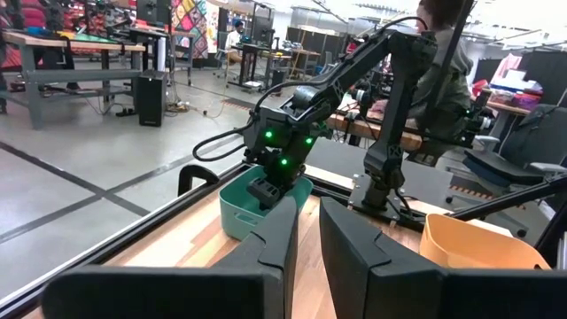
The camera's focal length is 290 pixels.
Along the tool's pointing axis, how far past the tip is the basket @ <243, 215>? A rough figure will do. Say it as you would aloud.
Three hundred fifty millimetres
wrist cam says up or down from the gripper axis for the basket @ <243, 215>?
Down
How far sideways must you move the gripper to be aligned with the basket @ <243, 215>? A rough figure will do. Say it as you would aloud.
Eighty-six millimetres left
